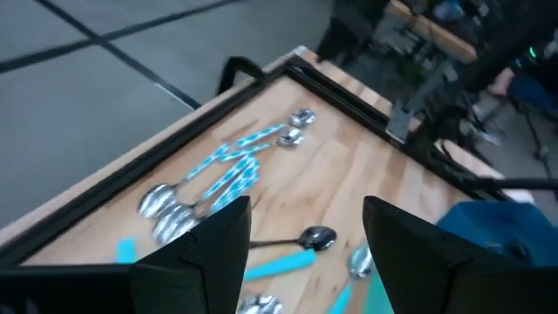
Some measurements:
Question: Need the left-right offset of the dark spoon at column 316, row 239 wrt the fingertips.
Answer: Right 4.0 cm

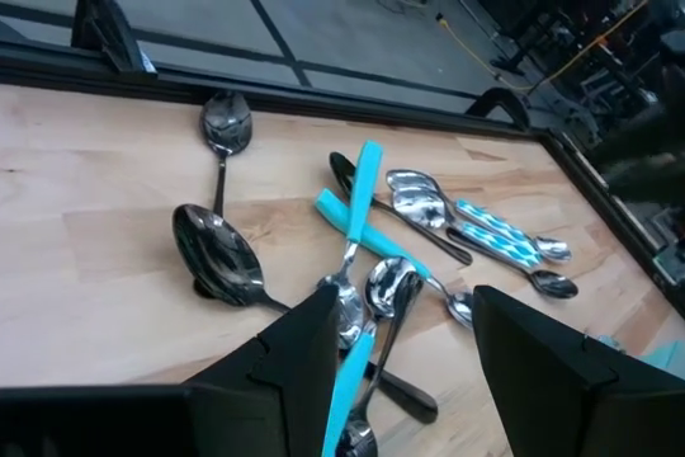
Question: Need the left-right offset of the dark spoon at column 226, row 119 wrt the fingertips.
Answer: Left 11.5 cm

